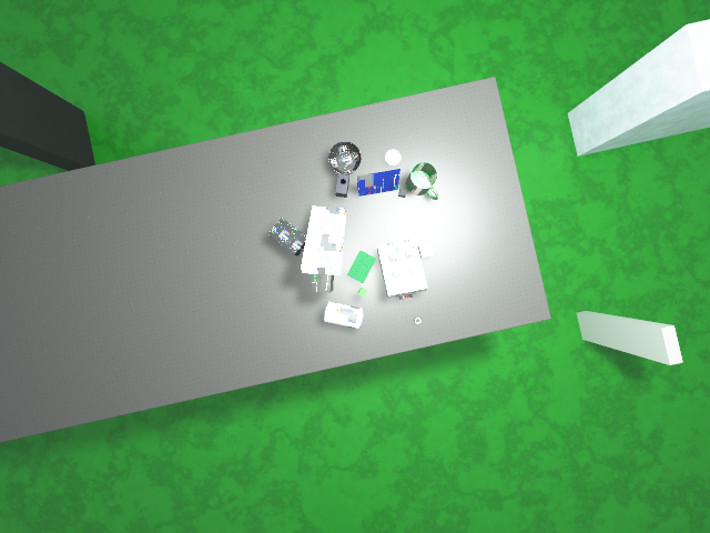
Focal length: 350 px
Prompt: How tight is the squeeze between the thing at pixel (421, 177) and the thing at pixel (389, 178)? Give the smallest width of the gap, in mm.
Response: 30

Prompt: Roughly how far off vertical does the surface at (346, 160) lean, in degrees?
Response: 90

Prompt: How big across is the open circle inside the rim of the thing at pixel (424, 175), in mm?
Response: 80

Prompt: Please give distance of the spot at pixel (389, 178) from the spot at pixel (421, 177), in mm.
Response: 130

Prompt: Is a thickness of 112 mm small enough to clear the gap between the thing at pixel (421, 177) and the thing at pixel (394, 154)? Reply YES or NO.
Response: NO.

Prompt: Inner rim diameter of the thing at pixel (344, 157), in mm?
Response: 104

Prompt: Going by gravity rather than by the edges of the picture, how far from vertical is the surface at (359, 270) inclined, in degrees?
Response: 90

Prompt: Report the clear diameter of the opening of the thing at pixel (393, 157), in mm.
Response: 44

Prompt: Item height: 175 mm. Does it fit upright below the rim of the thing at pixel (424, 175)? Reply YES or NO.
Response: NO.

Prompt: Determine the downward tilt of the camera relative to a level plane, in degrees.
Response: 89

